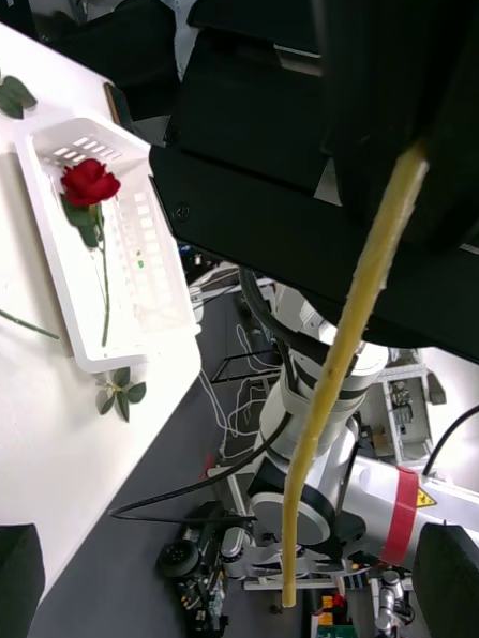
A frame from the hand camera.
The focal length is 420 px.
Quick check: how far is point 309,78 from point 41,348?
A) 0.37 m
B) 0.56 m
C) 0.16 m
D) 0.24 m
B) 0.56 m

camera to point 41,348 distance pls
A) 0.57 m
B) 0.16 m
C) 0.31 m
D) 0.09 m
A) 0.57 m

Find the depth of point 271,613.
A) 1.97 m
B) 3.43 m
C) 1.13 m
B) 3.43 m

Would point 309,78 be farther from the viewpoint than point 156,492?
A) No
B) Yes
A) No

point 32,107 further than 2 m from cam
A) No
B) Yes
A) No

